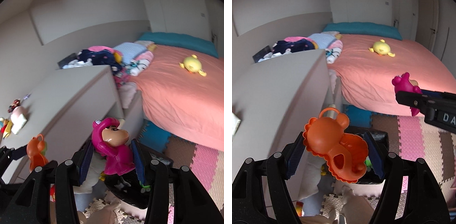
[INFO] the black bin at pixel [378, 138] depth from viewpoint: 68.6 centimetres.
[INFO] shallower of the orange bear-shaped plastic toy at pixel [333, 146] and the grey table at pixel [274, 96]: The orange bear-shaped plastic toy.
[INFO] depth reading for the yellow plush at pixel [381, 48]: 84.3 centimetres.
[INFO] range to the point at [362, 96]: 85.5 centimetres.
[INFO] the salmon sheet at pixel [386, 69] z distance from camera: 74.5 centimetres.
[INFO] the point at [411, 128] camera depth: 91.9 centimetres.
